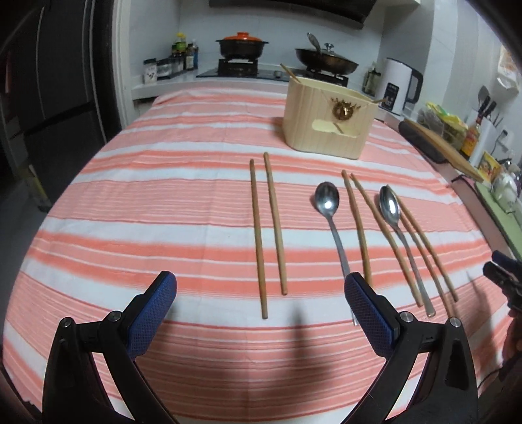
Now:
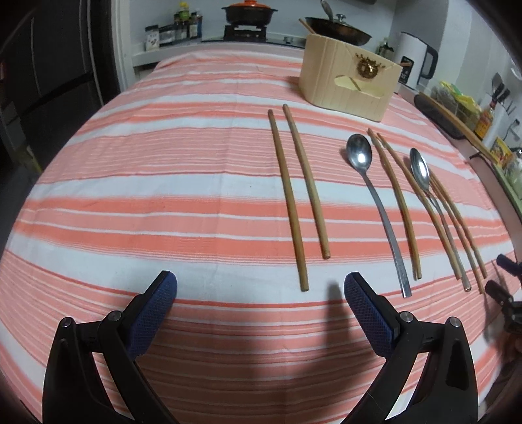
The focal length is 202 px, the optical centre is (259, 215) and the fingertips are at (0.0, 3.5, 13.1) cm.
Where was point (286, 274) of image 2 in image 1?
[251, 306]
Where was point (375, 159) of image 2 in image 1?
[344, 201]
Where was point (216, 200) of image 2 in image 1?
[201, 247]
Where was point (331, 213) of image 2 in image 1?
[293, 257]
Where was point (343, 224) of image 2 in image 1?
[302, 266]
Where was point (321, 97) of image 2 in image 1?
[300, 141]
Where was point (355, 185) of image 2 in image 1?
[319, 230]
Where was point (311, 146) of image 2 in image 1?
[283, 196]
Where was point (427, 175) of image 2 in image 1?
[397, 211]
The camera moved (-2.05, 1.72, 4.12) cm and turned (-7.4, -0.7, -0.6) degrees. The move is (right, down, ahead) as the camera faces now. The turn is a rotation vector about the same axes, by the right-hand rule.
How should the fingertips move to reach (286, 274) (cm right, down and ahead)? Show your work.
In image 1: (251, 306)
Lens distortion: small
Corrected for the turn = (251, 306) rotated by (7.4, 0.7, 0.6) degrees = (253, 276)
Disparity in x = 253 − 286 = -33 px
Pixels from centre = 253 − 259 = -6 px
Depth = (focal length × move right − pixels from centre × move ahead) ÷ disparity = (202 × (-2.05) − (-6) × 4.12) ÷ (-33) = (-414.1 − (-24.72)) ÷ (-33) = -389.38 ÷ (-33) = 11.8 cm
Right of the camera ≈ 1.6 cm
Down from the camera ≈ 3.6 cm
From the fingertips = (right, down, depth) − fingertips = (1.6, 3.6, 11.8) − (0.0, 3.5, 13.1) = (1.6, 0.1, -1.3) cm
If I closed now, would that point be between the fingertips? yes
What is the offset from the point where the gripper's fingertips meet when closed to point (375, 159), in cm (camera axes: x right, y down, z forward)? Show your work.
In image 1: (344, 201)
Lens distortion: too large to triangulate
Estimated depth ≈ 20.1 cm
Right of the camera ≈ 13.6 cm
Down from the camera ≈ -6.6 cm
From the fingertips = (right, down, depth) − fingertips = (13.6, -6.6, 20.1) − (0.0, 3.5, 13.1) = (13.6, -10.1, 7.0) cm
If I closed now, would that point be between the fingertips? no
